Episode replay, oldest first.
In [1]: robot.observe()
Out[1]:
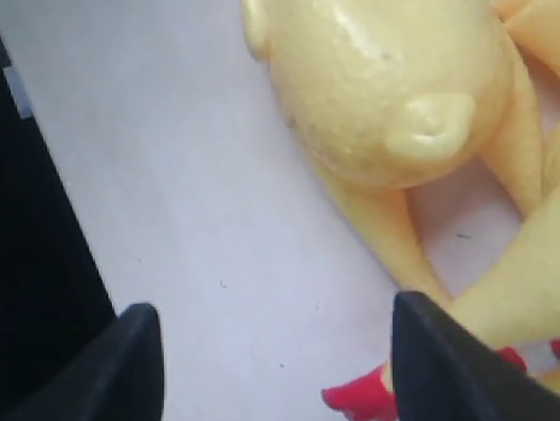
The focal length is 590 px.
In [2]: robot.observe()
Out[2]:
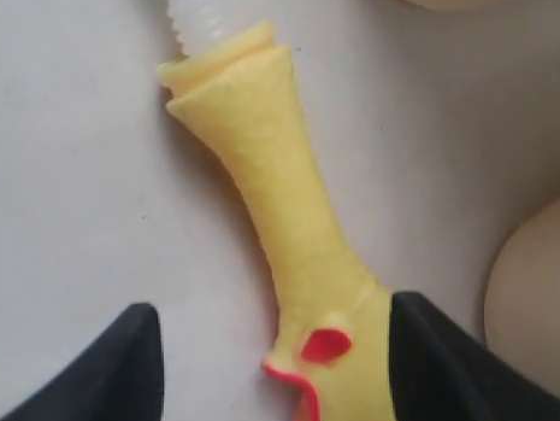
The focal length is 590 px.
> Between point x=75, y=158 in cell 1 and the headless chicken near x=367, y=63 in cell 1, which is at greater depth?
Point x=75, y=158 in cell 1 is more distant.
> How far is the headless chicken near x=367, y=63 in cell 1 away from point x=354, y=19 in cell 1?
Around 1.5 centimeters.
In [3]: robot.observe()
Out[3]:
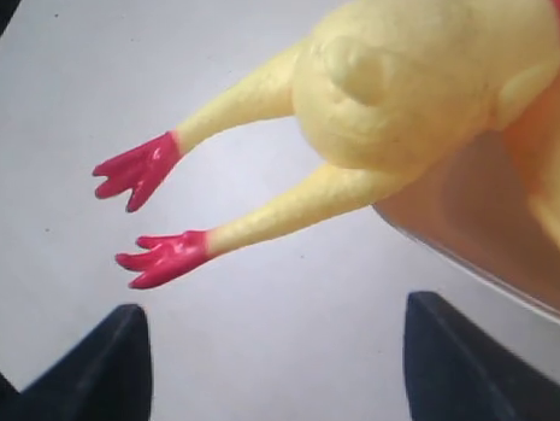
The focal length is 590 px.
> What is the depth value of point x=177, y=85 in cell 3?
Depth: 53.4 centimeters.
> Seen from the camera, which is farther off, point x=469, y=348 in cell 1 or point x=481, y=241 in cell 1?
Point x=481, y=241 in cell 1, I'd say.
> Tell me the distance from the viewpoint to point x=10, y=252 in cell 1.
That's 38.8 centimeters.
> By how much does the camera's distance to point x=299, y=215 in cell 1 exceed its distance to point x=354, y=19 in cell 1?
Point x=299, y=215 in cell 1 is farther by 8.0 centimeters.
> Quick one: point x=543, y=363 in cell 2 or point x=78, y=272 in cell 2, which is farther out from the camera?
I'd go with point x=543, y=363 in cell 2.
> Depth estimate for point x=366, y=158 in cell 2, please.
Looks like 21.7 centimeters.
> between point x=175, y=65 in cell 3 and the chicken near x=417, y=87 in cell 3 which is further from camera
Point x=175, y=65 in cell 3 is further away.
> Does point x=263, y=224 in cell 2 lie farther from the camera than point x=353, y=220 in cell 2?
Nope
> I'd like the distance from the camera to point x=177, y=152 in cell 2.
Roughly 18.5 centimeters.
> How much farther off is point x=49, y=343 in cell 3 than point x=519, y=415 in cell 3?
46.7 centimeters farther.
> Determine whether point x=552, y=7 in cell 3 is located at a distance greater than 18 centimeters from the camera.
Yep
